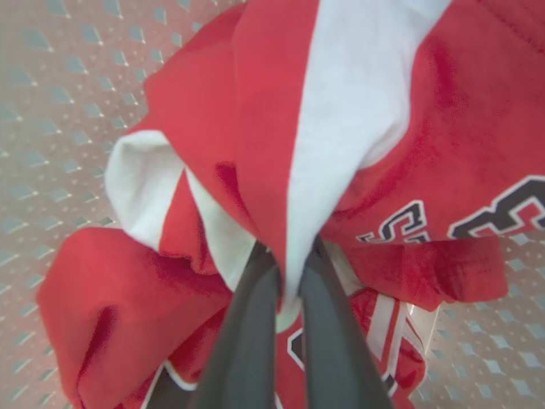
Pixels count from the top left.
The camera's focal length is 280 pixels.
Measured from the camera, pixel (x=10, y=297) is twelve centimetres away.
Between pixel (x=115, y=76) and pixel (x=91, y=36), the distance is two centimetres.
The distance from the camera to pixel (x=64, y=155) is thirteen centimetres.
Out of pixel (x=115, y=76) and pixel (x=16, y=15), the one further from the camera is pixel (x=115, y=76).
Pixel (x=42, y=44) sits ten centimetres from the camera.
The 3D distance between pixel (x=127, y=20) and pixel (x=10, y=297) comes to thirteen centimetres.
